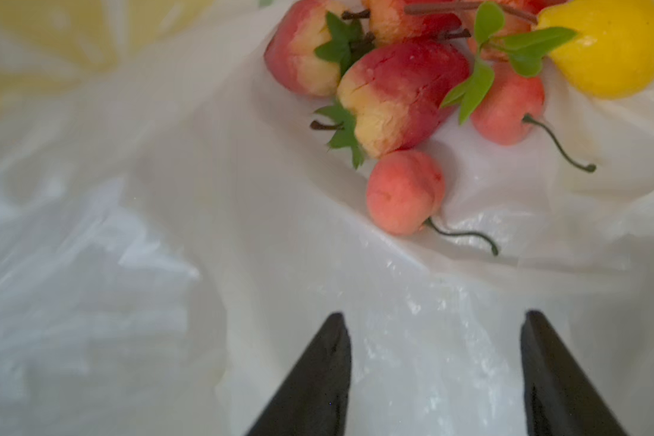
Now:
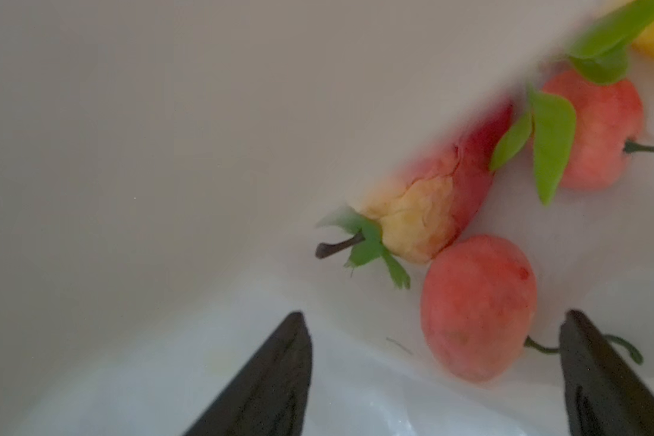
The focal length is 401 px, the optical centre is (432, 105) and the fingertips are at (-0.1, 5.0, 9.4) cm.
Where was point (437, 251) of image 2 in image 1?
[387, 151]
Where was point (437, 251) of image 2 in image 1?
[387, 151]
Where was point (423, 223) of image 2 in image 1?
[381, 128]
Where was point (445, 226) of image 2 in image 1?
[395, 137]
